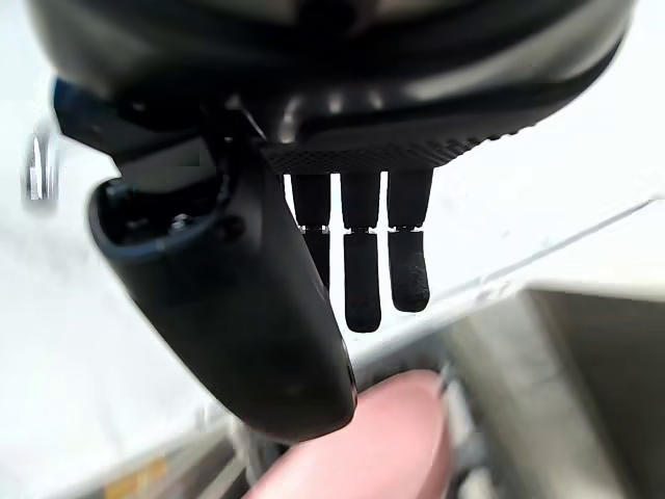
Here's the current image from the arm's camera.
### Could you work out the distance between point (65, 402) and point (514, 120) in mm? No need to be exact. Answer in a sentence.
The vector from point (65, 402) to point (514, 120) has a length of 774 mm.

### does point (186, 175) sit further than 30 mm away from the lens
Yes

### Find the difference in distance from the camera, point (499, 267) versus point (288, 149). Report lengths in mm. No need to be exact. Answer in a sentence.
In this image, point (499, 267) is behind point (288, 149) by roughly 335 mm.

